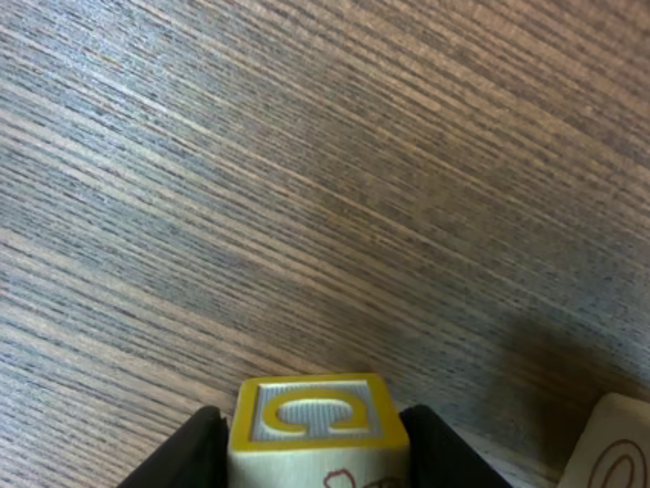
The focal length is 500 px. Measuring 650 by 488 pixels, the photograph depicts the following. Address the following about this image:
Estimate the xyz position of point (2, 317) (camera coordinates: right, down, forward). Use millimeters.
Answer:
(-68, 15, 102)

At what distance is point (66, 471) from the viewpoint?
108 mm

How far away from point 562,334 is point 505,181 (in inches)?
1.47

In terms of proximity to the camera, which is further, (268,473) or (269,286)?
(269,286)

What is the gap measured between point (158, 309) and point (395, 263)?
51 millimetres

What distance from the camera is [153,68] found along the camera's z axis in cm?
9.9

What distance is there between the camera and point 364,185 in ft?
0.344

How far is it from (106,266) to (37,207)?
0.059 ft

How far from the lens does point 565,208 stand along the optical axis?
4.29 inches

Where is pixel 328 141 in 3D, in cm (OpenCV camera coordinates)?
(0.1, -2.1, 10.3)

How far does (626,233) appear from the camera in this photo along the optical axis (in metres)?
0.111

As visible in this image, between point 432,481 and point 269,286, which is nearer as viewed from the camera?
point 432,481

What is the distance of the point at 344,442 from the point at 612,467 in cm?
6.2

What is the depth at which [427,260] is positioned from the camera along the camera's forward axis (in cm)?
10.8

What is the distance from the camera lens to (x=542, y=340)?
4.39 inches

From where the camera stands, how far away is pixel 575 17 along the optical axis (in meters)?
0.104

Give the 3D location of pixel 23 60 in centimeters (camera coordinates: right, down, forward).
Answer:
(-5.9, -3.6, 9.6)

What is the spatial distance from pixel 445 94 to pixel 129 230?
0.071m

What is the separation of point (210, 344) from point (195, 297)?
1.1 centimetres

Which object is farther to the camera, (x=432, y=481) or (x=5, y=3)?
(x=5, y=3)

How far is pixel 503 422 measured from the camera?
11.4 centimetres
